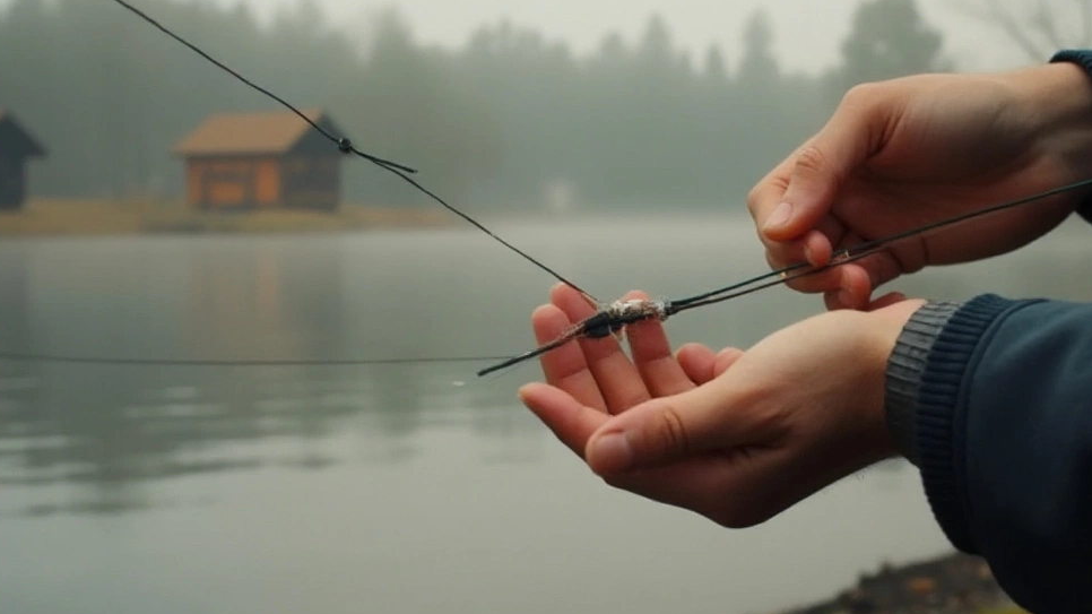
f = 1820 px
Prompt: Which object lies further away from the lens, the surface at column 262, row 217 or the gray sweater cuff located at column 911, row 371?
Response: the surface at column 262, row 217

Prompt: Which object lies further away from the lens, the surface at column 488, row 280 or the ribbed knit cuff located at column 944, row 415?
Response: the surface at column 488, row 280

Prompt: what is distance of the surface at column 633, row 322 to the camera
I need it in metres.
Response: 0.923 metres

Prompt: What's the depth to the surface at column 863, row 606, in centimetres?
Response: 140.7 centimetres

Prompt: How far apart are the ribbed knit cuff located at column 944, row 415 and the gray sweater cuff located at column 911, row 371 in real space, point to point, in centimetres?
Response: 2.9 centimetres

